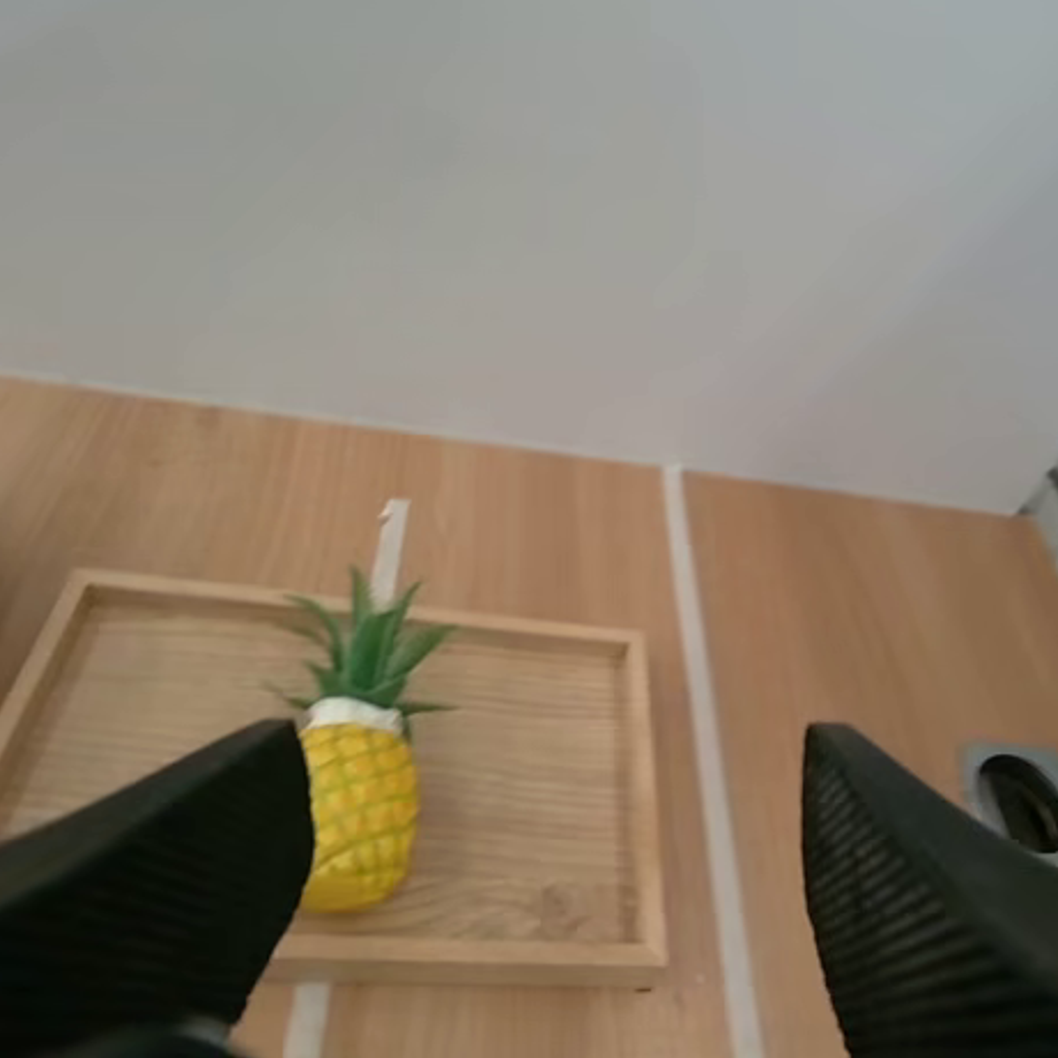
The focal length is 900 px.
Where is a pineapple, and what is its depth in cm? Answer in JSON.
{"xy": [357, 732], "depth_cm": 33.3}
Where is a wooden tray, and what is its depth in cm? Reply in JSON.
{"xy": [537, 863], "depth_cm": 36.9}
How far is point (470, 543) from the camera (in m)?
0.493
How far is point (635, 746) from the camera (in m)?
0.402
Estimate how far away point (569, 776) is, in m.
0.401
